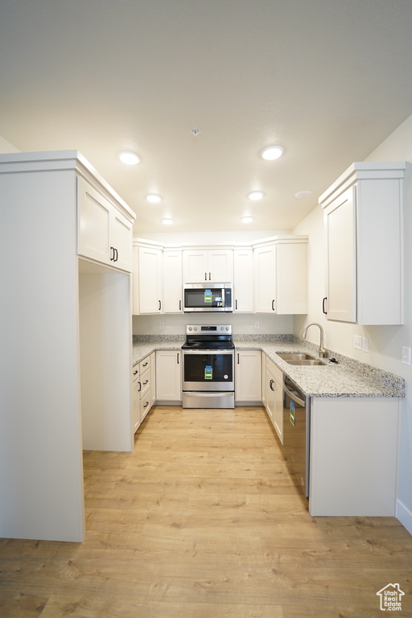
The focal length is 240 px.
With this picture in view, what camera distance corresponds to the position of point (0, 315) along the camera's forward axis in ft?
4.68

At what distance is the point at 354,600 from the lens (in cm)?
117

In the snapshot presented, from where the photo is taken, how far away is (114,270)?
82.6 inches

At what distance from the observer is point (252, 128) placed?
161cm

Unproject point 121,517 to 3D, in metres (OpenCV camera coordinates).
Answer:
(-0.59, 1.44, 1.65)

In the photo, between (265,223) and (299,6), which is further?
(265,223)

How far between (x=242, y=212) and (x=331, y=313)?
6.01 feet

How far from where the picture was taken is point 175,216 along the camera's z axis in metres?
3.22

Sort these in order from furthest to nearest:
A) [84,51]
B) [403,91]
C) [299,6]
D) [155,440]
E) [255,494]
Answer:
[155,440]
[255,494]
[403,91]
[84,51]
[299,6]

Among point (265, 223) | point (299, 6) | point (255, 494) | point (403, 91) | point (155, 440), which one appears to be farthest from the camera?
point (265, 223)

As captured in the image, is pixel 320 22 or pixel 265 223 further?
pixel 265 223

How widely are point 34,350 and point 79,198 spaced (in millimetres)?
954

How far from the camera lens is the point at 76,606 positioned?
1.16 meters

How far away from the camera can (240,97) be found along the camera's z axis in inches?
54.2

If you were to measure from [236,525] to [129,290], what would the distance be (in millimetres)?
2026

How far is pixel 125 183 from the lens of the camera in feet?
7.67

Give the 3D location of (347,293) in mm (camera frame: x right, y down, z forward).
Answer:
(1027, -114, 1731)

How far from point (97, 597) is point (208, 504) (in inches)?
31.1

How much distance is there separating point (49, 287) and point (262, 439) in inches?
98.0

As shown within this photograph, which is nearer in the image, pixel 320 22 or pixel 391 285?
pixel 320 22

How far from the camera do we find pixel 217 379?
3.39m

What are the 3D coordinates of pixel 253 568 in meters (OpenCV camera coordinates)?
(0.26, 1.44, 1.32)

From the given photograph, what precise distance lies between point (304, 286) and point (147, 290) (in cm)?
223
